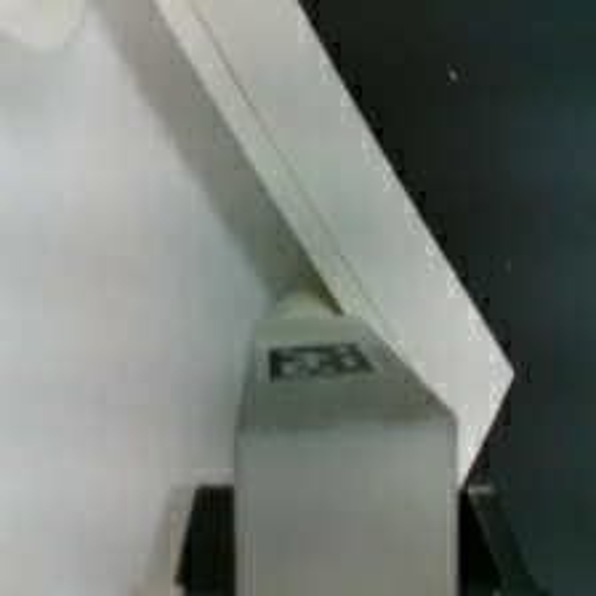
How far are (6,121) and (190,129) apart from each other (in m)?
0.061

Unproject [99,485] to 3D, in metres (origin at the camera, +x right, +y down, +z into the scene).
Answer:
(-0.072, 0.038, 0.150)

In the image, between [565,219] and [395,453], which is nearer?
[395,453]

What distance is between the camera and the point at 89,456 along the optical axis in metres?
0.149

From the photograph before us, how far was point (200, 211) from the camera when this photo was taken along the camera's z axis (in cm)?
14.6

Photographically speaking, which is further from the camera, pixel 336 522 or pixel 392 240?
pixel 392 240

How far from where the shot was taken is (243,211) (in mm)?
147

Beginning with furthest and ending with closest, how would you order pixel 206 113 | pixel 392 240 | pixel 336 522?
1. pixel 206 113
2. pixel 392 240
3. pixel 336 522

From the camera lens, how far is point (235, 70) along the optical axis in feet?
0.388

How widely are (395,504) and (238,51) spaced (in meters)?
0.085

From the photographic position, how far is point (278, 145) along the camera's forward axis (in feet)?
0.394

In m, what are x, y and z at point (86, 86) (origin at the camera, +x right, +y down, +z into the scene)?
(-0.072, -0.039, 0.141)

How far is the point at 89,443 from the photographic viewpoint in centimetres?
14.9

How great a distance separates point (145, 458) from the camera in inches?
5.91

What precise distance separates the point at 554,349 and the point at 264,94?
121 mm

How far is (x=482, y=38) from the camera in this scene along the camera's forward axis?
150 millimetres

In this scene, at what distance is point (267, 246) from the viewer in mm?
149

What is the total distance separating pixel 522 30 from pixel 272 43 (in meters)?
0.094

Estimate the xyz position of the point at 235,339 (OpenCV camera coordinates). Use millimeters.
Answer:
(-24, 9, 150)

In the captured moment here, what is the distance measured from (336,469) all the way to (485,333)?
8.3 cm

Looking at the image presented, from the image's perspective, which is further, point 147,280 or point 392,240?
point 147,280

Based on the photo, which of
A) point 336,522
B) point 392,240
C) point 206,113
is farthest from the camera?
point 206,113

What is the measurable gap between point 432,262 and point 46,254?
0.127 metres
